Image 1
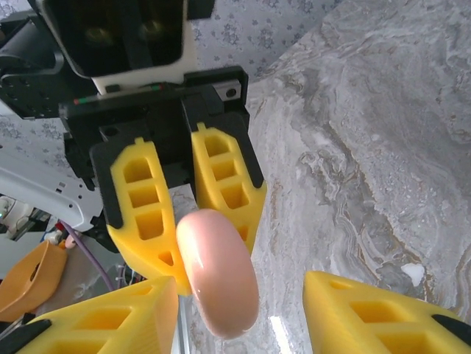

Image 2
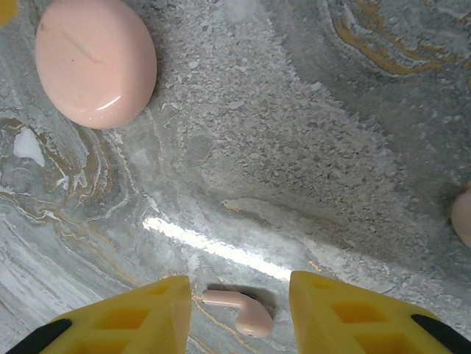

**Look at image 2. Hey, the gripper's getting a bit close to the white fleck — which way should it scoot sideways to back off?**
right

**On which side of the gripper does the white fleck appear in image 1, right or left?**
right

